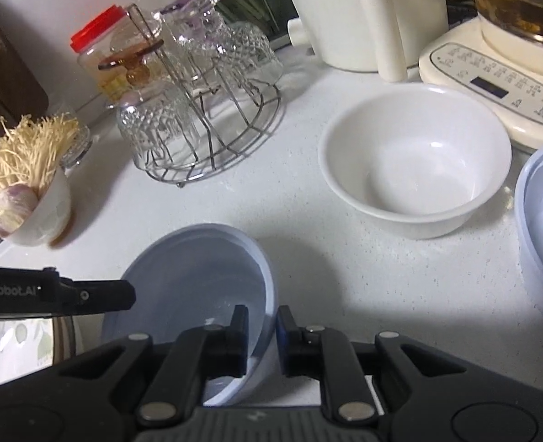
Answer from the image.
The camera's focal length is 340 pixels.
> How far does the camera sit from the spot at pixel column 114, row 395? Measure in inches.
approx. 2.3 in
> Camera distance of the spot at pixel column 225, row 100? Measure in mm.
approx. 340 mm
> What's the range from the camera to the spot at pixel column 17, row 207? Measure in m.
approx. 0.287 m
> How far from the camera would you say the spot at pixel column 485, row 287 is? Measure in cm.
approx. 16.7 cm
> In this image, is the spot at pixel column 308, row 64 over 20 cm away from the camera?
yes
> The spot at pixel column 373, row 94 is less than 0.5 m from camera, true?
yes
